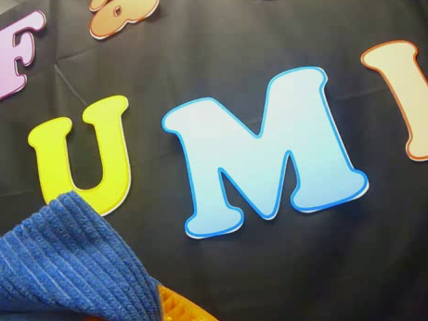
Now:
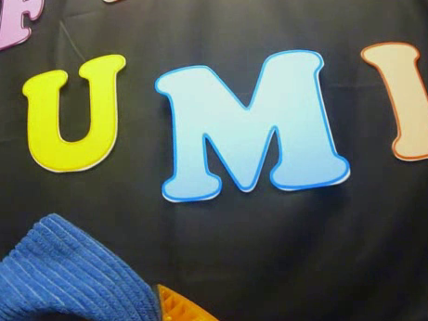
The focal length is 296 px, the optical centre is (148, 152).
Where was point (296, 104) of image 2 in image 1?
[306, 124]
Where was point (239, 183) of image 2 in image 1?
[261, 211]
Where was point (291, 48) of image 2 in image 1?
[292, 66]
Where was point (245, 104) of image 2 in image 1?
[255, 132]
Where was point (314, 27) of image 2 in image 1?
[309, 38]
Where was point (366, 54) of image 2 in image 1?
[365, 59]
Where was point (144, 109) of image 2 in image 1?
[154, 148]
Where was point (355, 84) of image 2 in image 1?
[360, 93]
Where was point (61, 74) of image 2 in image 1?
[65, 121]
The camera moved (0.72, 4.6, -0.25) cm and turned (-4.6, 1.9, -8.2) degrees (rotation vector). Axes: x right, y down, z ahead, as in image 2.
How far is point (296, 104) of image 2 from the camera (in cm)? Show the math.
Match in image 1: (306, 124)
Lens distortion: too large to triangulate
Depth by eye ≈ 51.6 cm
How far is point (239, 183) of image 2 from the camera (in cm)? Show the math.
Match in image 1: (261, 211)
Lens distortion: too large to triangulate
Depth by eye ≈ 52.7 cm
